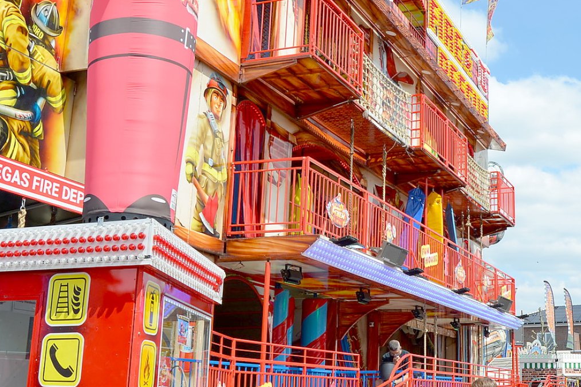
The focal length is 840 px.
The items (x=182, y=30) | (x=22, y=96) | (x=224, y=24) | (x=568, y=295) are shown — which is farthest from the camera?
(x=568, y=295)

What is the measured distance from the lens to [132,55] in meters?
7.88

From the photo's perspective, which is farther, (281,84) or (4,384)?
(281,84)

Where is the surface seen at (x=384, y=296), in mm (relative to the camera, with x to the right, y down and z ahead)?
(1887, 2075, 16872)

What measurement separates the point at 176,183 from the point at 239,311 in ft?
28.7

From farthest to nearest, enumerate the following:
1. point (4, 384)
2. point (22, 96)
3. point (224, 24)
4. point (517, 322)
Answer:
1. point (517, 322)
2. point (224, 24)
3. point (22, 96)
4. point (4, 384)

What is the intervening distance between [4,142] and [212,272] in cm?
425

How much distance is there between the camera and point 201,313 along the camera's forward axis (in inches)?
305

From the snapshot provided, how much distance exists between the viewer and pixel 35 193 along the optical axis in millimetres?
10101

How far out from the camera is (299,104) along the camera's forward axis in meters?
16.0

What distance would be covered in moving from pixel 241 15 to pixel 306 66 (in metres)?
1.38

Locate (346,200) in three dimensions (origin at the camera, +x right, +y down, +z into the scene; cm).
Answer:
(110, 13, 1625)

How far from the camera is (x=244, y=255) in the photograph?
42.5 ft

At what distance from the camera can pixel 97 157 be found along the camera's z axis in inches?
306

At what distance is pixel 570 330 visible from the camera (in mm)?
38986

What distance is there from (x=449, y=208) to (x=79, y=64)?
14.3m

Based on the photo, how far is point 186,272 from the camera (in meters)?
7.06

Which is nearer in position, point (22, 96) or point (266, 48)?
point (22, 96)

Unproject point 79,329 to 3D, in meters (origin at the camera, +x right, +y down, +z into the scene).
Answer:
(-1.54, 0.99, 6.31)

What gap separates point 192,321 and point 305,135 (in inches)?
367

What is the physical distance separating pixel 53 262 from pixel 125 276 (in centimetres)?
59

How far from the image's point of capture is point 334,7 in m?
15.0

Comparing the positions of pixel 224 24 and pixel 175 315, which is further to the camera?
pixel 224 24
